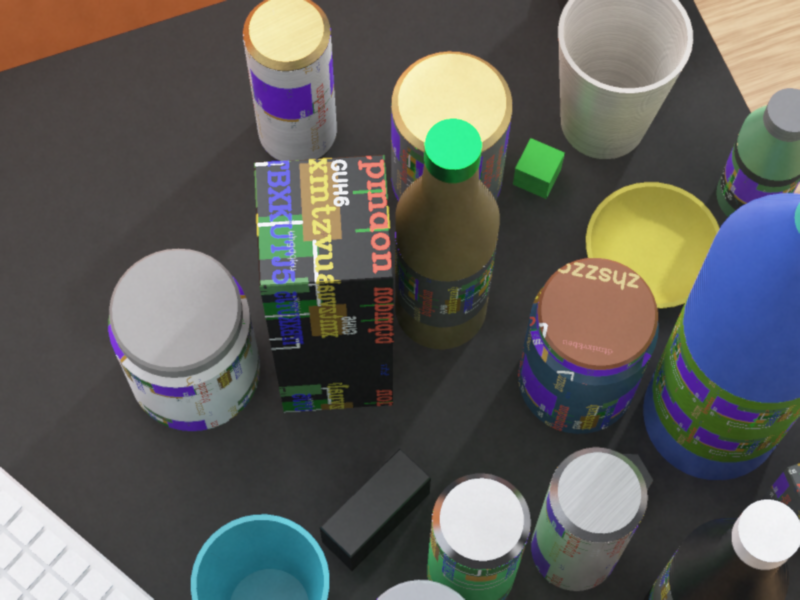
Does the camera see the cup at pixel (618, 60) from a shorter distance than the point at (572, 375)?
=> No.
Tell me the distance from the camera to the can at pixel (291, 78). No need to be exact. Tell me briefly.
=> That's 100 centimetres.
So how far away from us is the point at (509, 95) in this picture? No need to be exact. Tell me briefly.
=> About 101 centimetres from the camera.
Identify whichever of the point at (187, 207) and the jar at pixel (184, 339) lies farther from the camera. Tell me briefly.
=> Looks like the point at (187, 207).
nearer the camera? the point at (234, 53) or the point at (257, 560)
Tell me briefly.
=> The point at (257, 560) is in front.
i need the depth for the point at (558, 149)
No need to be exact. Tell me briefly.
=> Close to 112 centimetres.
